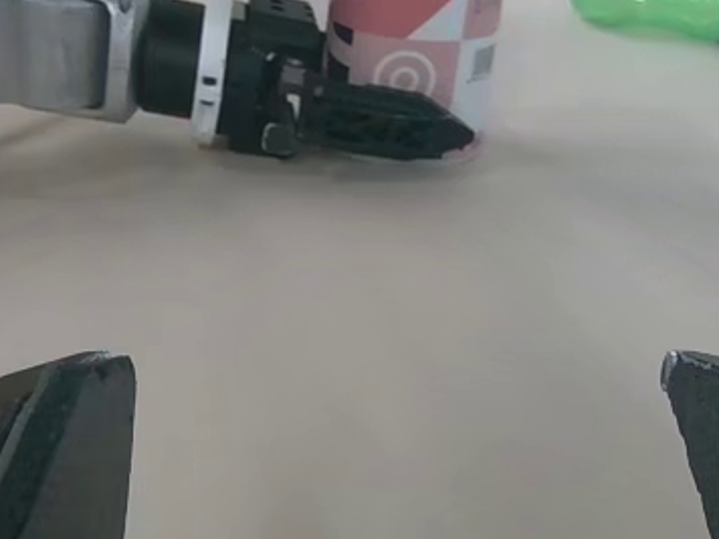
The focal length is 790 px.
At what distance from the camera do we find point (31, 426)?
0.069 meters

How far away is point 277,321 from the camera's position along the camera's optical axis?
25.3 centimetres

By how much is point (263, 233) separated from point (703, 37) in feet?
1.320

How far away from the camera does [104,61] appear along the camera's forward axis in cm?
32.5

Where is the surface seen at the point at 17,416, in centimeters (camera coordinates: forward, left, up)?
(7.0, 3.1, -1.3)

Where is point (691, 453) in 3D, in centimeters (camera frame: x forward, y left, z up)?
(9.8, -4.1, -2.3)

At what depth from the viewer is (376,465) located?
0.665ft

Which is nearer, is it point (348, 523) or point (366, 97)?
point (348, 523)

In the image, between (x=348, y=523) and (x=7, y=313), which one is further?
(x=7, y=313)

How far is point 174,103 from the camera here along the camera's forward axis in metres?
0.338

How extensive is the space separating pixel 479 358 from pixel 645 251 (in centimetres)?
10.1

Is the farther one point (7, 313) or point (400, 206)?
point (400, 206)

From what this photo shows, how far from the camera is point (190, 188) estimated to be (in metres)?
0.327

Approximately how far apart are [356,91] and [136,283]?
0.126m

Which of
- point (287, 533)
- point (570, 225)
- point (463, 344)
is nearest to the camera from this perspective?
point (287, 533)

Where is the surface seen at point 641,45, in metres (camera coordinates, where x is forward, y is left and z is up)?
(0.534, -0.185, 0.147)

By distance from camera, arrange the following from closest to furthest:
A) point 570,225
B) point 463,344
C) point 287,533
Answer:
point 287,533 < point 463,344 < point 570,225

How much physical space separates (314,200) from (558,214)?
10.0cm

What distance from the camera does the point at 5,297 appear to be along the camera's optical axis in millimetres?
256

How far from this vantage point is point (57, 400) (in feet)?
0.241

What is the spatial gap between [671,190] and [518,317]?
133 mm

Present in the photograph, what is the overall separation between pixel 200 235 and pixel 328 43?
107 millimetres

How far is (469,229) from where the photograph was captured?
1.031ft
